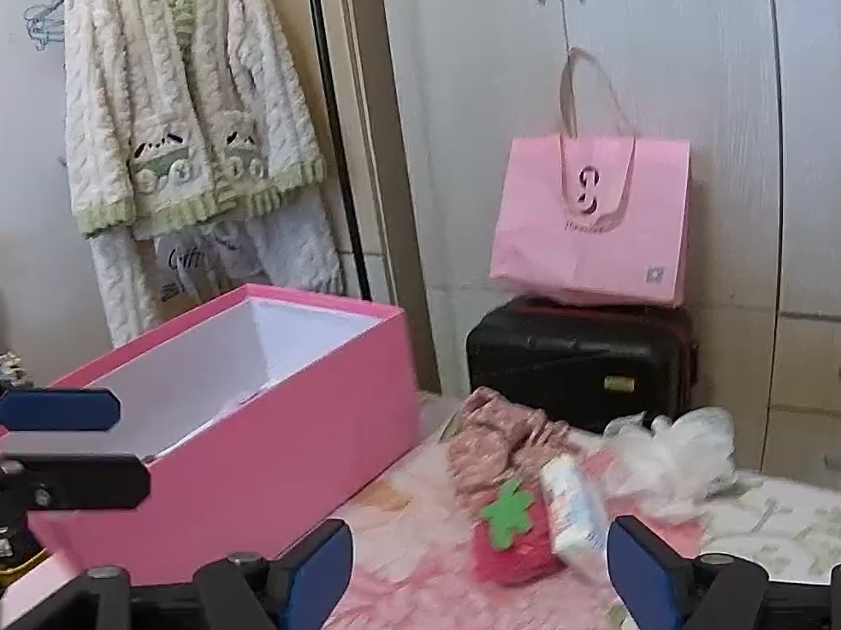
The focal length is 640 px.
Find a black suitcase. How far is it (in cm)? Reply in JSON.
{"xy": [594, 365], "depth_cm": 97.7}
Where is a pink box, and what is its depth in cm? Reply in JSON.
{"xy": [270, 403], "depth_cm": 37.7}
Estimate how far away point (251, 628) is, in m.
0.074
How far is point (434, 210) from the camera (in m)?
1.241
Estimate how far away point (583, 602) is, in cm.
34.8
